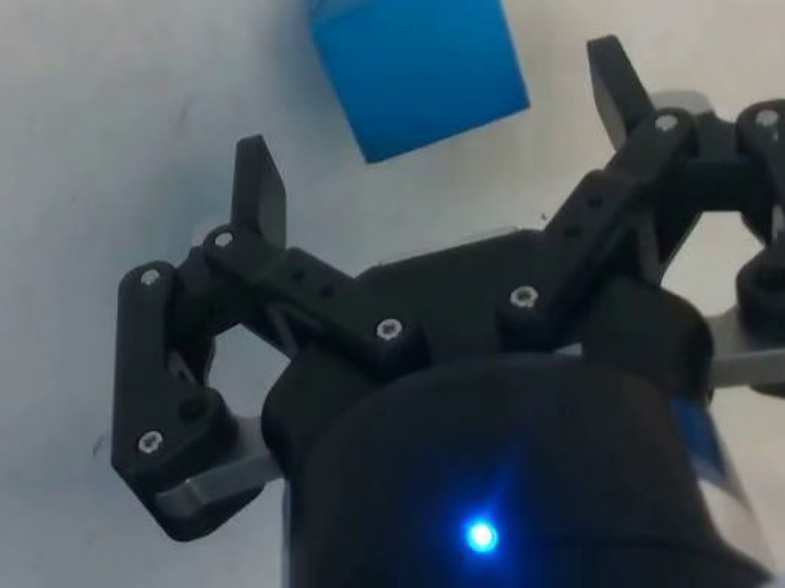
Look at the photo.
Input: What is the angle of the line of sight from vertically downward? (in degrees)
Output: Approximately 41 degrees
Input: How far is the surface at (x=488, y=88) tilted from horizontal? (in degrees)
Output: Approximately 4 degrees
